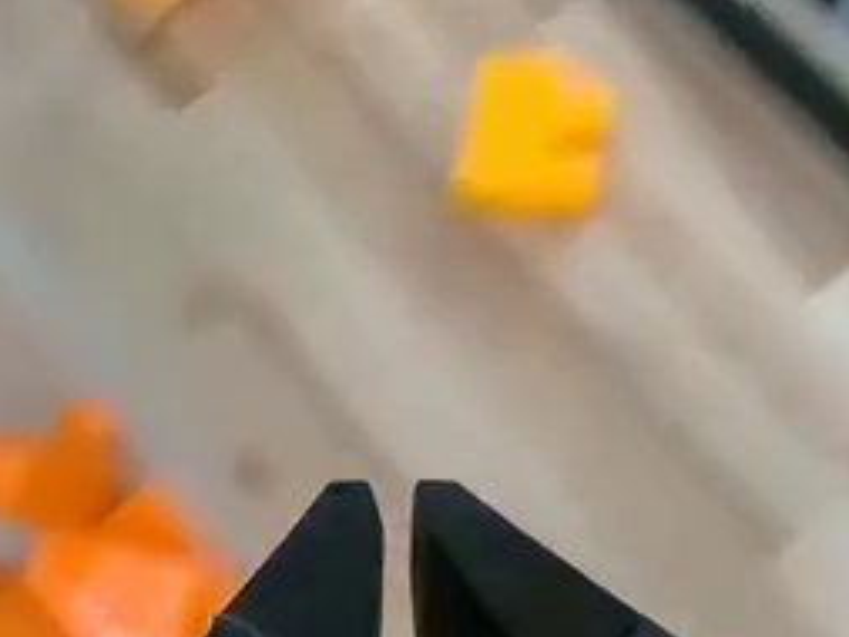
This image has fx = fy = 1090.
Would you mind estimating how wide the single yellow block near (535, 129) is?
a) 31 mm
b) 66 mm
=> b
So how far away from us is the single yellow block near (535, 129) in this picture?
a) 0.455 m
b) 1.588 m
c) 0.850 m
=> a
